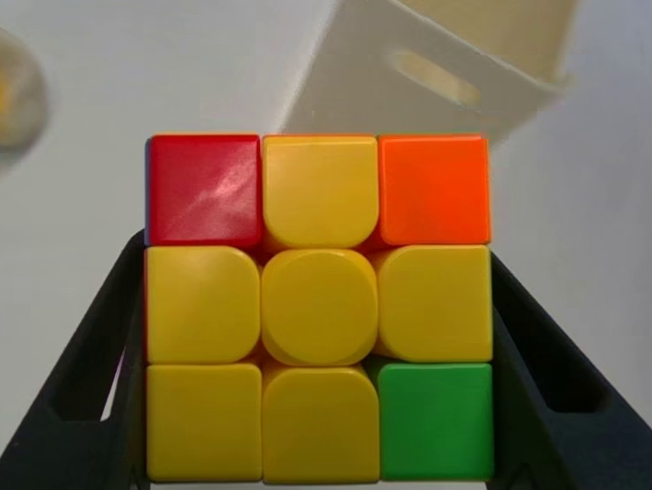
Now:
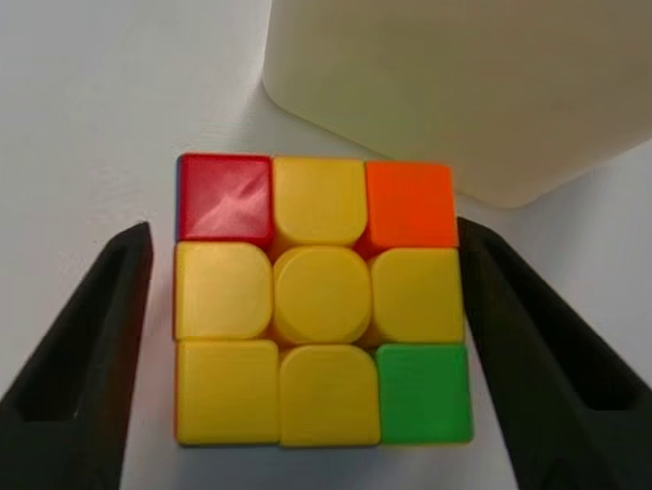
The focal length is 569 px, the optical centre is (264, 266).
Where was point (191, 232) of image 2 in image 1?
moved
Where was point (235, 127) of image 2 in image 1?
hidden
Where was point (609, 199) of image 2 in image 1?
hidden
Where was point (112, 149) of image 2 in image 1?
hidden
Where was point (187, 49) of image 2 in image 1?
[244, 117]
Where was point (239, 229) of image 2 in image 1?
moved
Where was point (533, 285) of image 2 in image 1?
on the gripper
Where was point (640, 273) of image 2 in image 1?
hidden
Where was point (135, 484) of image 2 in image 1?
hidden
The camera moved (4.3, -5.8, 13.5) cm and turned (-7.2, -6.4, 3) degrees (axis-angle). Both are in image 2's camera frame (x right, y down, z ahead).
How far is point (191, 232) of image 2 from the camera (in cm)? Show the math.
In image 1: it moved, so can't triangulate
Estimated depth ≈ 10.4 cm
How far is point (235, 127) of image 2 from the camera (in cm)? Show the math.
In image 1: hidden, so can't triangulate
Estimated depth ≈ 17.3 cm
